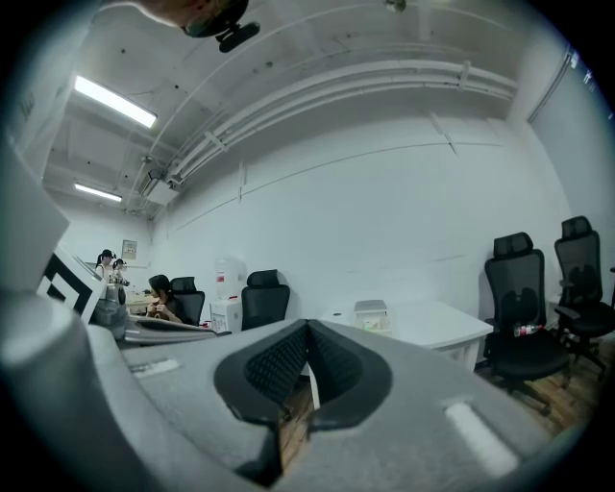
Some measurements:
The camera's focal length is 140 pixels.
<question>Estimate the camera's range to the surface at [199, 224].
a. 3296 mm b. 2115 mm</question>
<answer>b. 2115 mm</answer>
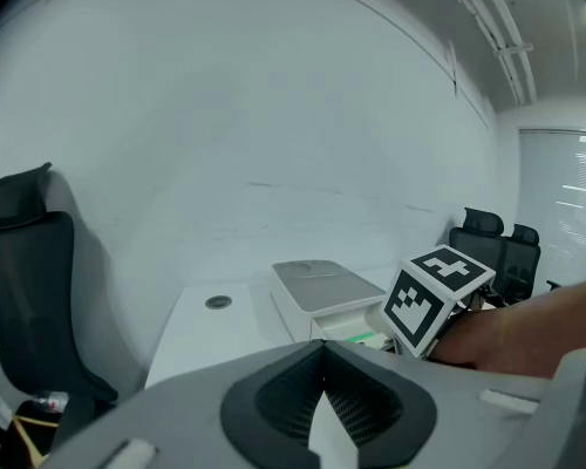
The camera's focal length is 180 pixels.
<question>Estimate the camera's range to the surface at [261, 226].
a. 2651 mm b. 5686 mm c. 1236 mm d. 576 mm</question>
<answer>d. 576 mm</answer>
